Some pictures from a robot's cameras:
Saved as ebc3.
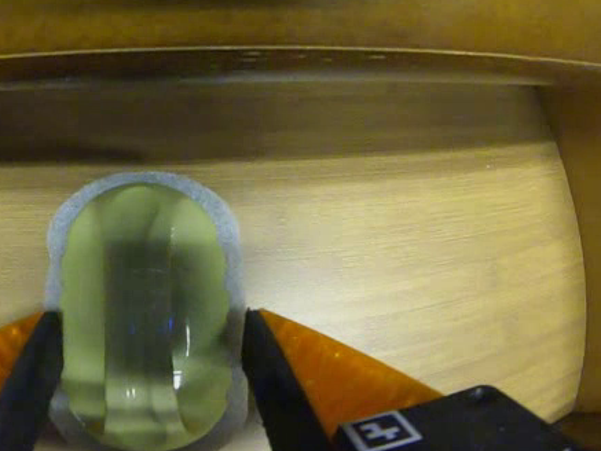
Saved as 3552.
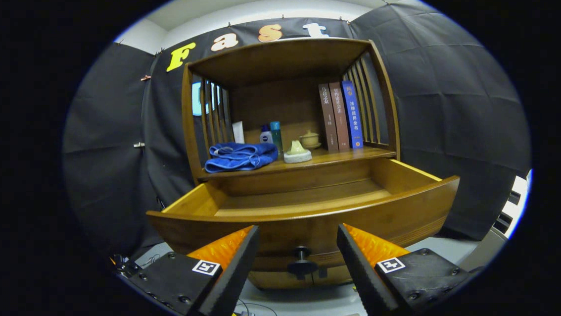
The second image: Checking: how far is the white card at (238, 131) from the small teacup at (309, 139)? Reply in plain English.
That's roughly 291 mm.
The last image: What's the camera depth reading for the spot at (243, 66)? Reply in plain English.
454 mm or so.
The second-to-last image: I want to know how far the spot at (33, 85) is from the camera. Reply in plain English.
Estimated at 66 mm.
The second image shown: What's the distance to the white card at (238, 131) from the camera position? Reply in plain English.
Roughly 648 mm.
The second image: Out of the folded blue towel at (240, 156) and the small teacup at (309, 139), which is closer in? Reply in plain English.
The closer one is the folded blue towel.
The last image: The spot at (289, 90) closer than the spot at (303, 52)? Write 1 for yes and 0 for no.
0
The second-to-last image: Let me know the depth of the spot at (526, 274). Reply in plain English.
Roughly 222 mm.
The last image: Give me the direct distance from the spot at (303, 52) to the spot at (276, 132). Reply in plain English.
~358 mm
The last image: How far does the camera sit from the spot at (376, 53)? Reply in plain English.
I'd estimate 297 mm.
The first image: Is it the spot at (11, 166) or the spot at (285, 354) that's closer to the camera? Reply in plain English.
The spot at (285, 354) is in front.
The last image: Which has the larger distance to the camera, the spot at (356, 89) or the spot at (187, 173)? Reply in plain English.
The spot at (187, 173) is the more distant one.
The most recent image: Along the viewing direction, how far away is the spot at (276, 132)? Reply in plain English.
About 628 mm.
